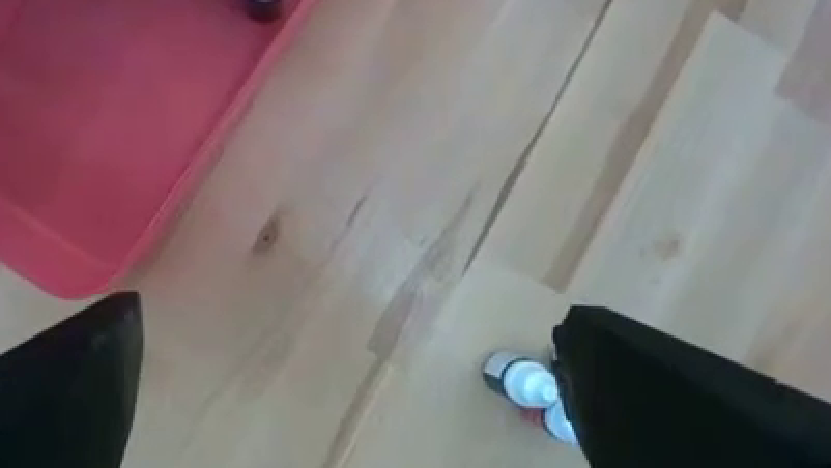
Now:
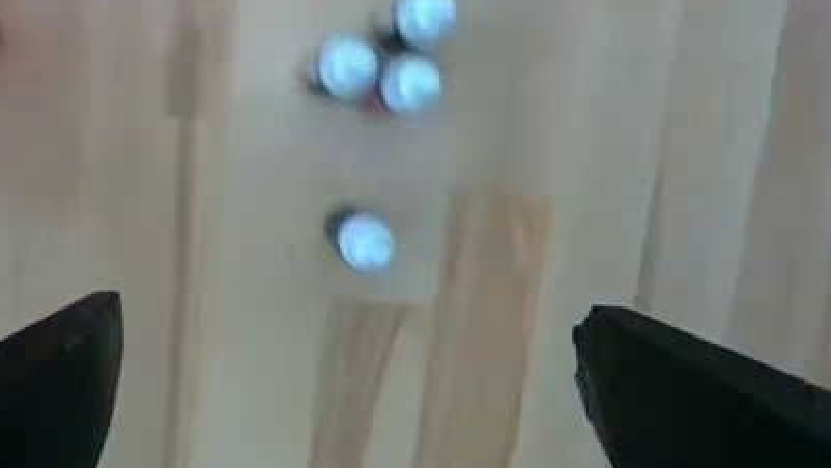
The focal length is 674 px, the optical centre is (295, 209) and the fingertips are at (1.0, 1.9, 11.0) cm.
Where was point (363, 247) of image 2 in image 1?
out of view
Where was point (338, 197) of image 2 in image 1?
out of view
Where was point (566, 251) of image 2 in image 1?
out of view
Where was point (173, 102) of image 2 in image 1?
[376, 341]
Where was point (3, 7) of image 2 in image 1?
[286, 220]
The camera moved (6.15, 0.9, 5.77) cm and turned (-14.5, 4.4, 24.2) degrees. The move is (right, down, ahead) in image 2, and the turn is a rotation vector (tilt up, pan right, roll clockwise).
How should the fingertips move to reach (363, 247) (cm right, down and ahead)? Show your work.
Same point in image 1: out of view, so can't triangulate
Depth by eye ≈ 21.7 cm
Right of the camera = (x - centre x) * depth / focal length = (363 - 295) * 21.7 / 674 = 2.2 cm
Down from the camera = (y - centre y) * depth / focal length = (247 - 209) * 21.7 / 674 = 1.2 cm
From the fingertips = (right, down, depth) - fingertips = (2.2, 1.2, 21.7) - (1.0, 1.9, 11.0) = (1.2, -0.7, 10.7) cm
Between the fingers? no
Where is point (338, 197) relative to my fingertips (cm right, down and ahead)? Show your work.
Same point in image 1: out of view, so can't triangulate
Depth by eye ≈ 25.5 cm
Right of the camera = (x - centre x) * depth / focal length = (338 - 295) * 25.5 / 674 = 1.6 cm
Down from the camera = (y - centre y) * depth / focal length = (197 - 209) * 25.5 / 674 = -0.5 cm
From the fingertips = (right, down, depth) - fingertips = (1.6, -0.5, 25.5) - (1.0, 1.9, 11.0) = (0.6, -2.4, 14.5) cm
Between the fingers? no
